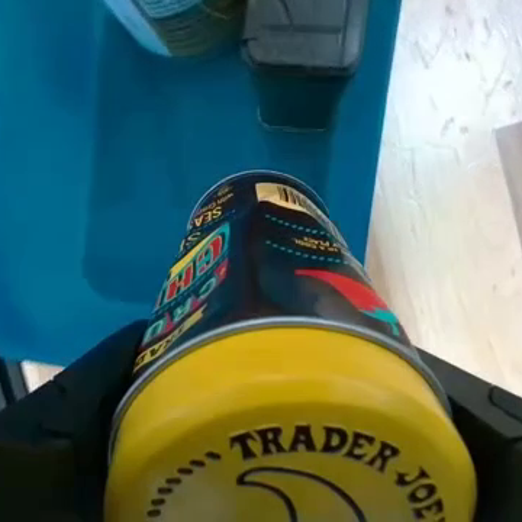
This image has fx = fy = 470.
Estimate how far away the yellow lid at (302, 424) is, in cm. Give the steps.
Actual span ≈ 4.2 cm
Edges: (121, 424), (451, 424)
Apparent span = 451 - 121 = 330 px
Depth = focal length × actual span / apparent span = 470 × 4.2 / 330 = 6.0 cm
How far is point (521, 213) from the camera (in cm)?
18.7
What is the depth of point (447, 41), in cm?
18.6
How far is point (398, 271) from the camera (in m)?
0.197
